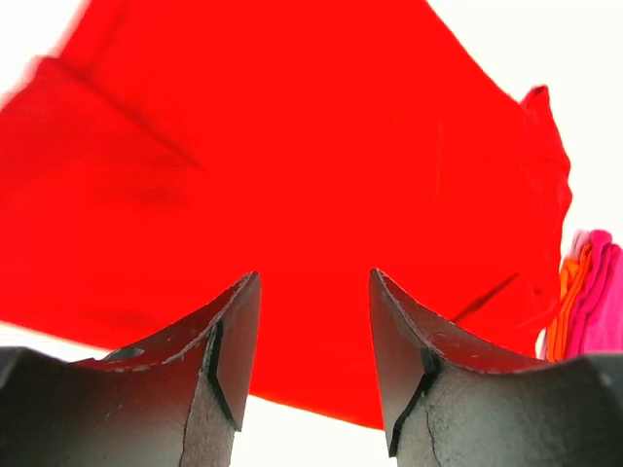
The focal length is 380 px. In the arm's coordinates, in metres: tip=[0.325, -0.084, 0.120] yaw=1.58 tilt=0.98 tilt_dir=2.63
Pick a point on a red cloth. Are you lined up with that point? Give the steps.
Red cloth: pixel (201, 143)
Spot straight below the gripper: (211, 255)
Offset right in the image ≈ -0.005 m
Offset up in the image ≈ 0.067 m
Image right, in the arm's axes = (cos(yaw), sin(yaw)) = (cos(1.58), sin(1.58)) = (-0.009, 1.000)
Image up, in the arm's axes = (-sin(yaw), cos(yaw)) = (-1.000, -0.009)
Move = offset right * image right + offset up * image up = -0.005 * (-0.009, 1.000) + 0.067 * (-1.000, -0.009) = (-0.067, -0.006) m
Target = tip + move = (0.325, -0.084) + (-0.067, -0.006) = (0.258, -0.090) m
Distance to move = sqrt((-0.067)^2 + (-0.006)^2) = 0.067 m
Lined up (within 0.02 m)? 0.067 >= 0.02, so no
